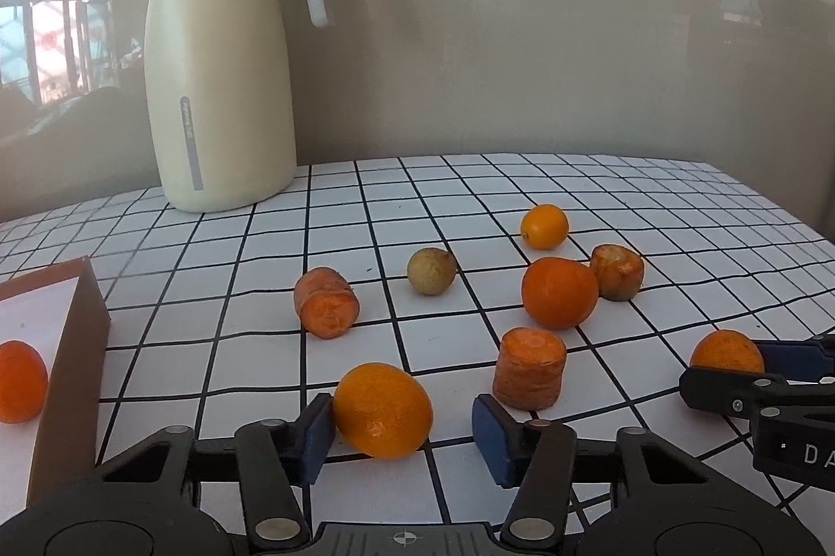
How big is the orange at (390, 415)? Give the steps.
Real size ≈ 3.6 cm
Edge pixels: (336, 388), (427, 434)
Size in the image = sqrt((427 - 336)^2 + (434 - 388)^2) = 102 px
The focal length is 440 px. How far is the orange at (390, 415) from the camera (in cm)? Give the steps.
Distance from the camera = focal length * real size / size in the image = 440 * 3.6 / 102 = 15.5 cm
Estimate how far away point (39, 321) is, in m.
0.19
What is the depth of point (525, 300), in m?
0.21
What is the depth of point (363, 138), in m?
0.46
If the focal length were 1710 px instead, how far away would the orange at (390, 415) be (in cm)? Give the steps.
Distance from the camera = focal length * real size / size in the image = 1710 * 3.6 / 102 = 60.4 cm
